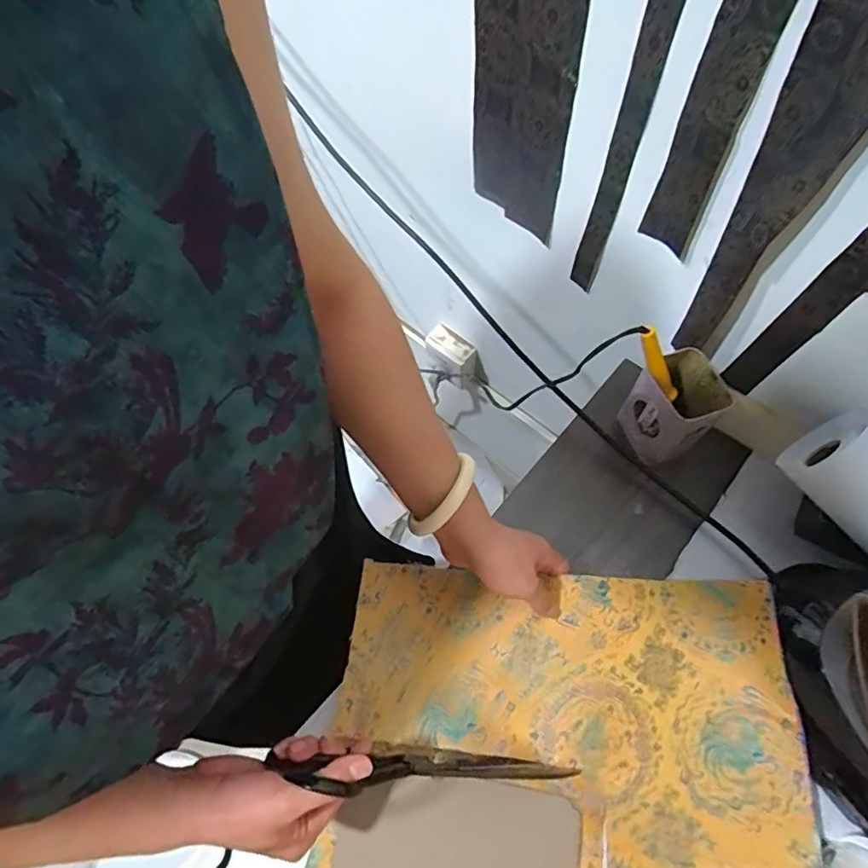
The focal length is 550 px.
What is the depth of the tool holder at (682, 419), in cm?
55.9
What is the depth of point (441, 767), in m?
0.43
